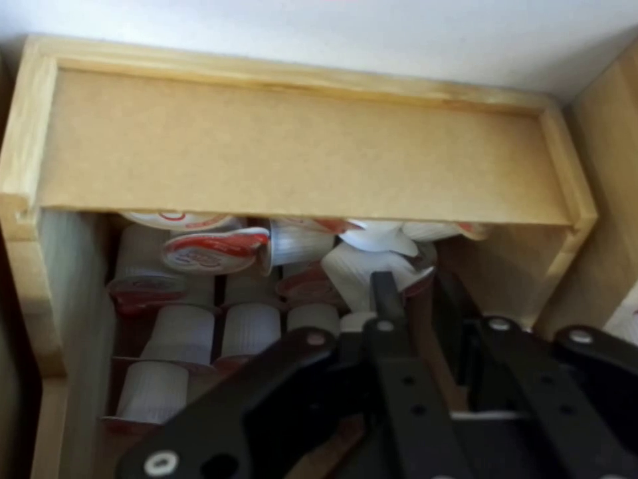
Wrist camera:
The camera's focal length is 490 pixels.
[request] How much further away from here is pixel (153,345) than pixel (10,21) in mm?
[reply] 97 mm.
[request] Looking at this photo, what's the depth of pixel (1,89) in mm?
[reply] 136 mm.
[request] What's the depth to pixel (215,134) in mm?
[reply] 135 mm.
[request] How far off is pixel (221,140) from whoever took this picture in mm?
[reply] 135 mm.
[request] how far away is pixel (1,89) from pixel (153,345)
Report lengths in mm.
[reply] 128 mm.
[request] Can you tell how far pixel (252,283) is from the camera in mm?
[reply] 248 mm.
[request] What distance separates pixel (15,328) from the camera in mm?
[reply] 147 mm.
